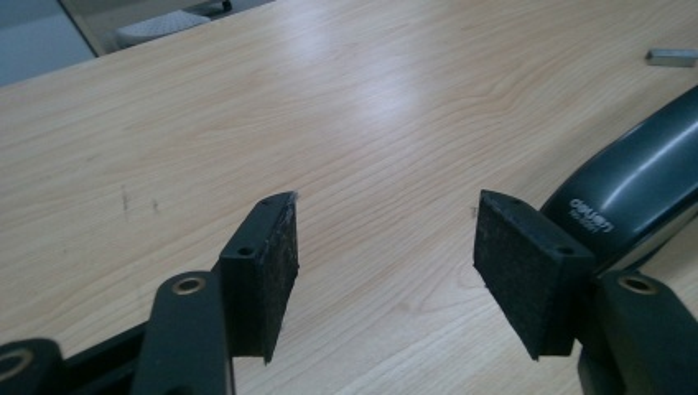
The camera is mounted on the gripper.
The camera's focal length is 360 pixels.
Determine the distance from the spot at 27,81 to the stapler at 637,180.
58.2 cm
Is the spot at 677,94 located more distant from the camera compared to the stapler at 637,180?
Yes
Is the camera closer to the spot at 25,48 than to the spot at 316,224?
No
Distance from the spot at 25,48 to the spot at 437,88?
134.1 cm
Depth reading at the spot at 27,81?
41.5 cm
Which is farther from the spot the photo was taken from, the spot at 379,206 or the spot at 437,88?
The spot at 437,88
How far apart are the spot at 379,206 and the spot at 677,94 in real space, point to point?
27.1 cm
